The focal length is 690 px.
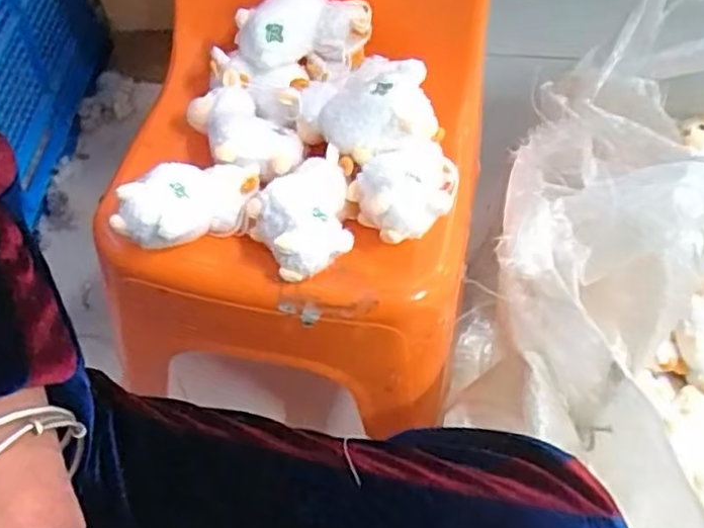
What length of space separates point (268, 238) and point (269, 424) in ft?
0.598

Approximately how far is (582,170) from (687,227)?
112 mm

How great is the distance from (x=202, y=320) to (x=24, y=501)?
305 mm

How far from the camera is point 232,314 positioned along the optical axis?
1.888ft

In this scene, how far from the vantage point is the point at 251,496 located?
0.360 metres

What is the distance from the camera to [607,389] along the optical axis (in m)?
0.550

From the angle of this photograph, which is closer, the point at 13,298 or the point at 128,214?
the point at 13,298

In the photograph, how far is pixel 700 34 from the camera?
2.699ft

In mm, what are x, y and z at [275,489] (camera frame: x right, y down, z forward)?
(-40, 115, 360)

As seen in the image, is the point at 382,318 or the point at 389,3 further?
the point at 389,3

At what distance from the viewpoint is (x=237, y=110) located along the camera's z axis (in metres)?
0.622

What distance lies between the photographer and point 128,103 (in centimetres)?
109.0

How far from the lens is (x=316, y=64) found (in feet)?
2.149

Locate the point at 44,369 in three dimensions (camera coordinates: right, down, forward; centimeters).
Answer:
(-14.8, 5.1, 32.5)

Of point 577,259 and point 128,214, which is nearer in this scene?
point 128,214

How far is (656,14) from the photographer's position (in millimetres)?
856

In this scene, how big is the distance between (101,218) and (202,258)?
100 millimetres

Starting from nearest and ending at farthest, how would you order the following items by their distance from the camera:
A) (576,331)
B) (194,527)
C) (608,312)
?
(194,527), (576,331), (608,312)

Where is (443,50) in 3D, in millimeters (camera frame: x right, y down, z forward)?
(109, -258, 822)

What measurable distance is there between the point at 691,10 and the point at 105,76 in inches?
33.76

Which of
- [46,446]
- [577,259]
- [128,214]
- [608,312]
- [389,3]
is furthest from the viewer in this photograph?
[389,3]

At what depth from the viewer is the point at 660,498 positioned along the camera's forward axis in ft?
1.755

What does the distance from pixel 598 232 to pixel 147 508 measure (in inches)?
18.46
